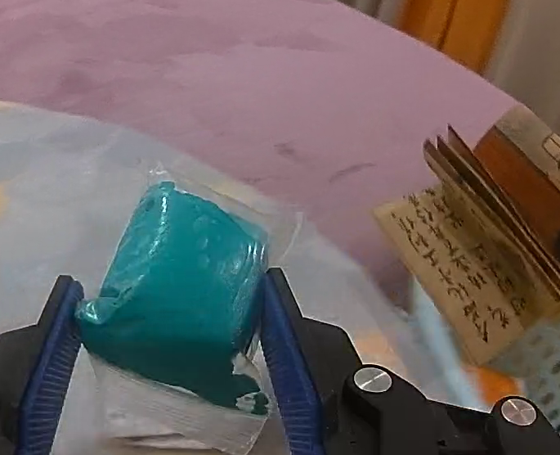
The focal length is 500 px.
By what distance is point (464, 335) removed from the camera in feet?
0.546

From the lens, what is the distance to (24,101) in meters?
0.667

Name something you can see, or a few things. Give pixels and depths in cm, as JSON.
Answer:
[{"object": "teal tissue packet", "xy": [185, 284], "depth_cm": 10.6}, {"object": "purple bed", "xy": [51, 29], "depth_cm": 87.9}]

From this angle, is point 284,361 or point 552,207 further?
point 552,207

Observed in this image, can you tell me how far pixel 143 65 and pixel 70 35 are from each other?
0.191 metres

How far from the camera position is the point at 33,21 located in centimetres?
88.9

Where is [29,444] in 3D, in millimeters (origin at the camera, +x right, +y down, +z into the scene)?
(-38, 36, 68)

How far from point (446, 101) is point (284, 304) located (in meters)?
1.062

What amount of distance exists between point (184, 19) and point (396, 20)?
3.782ft

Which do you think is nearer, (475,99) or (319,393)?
(319,393)

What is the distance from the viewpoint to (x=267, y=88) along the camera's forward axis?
883 millimetres

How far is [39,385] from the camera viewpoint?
7.8 centimetres

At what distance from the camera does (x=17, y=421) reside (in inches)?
2.70

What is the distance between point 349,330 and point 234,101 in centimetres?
61.5

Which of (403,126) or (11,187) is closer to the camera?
(11,187)

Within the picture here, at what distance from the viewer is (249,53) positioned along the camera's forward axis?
38.81 inches

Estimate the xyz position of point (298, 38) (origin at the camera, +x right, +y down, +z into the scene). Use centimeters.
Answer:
(5.4, -43.5, 111.8)

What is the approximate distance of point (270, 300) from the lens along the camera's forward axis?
0.368ft
